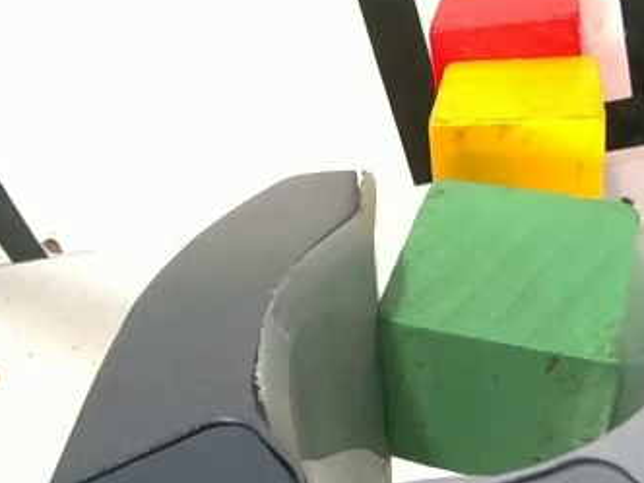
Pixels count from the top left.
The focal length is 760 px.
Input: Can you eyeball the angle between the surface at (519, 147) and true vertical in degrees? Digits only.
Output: 86
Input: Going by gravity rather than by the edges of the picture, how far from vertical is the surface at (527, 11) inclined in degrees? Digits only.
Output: 3
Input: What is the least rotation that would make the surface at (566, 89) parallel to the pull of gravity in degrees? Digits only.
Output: 1
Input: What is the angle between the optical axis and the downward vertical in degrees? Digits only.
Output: 37
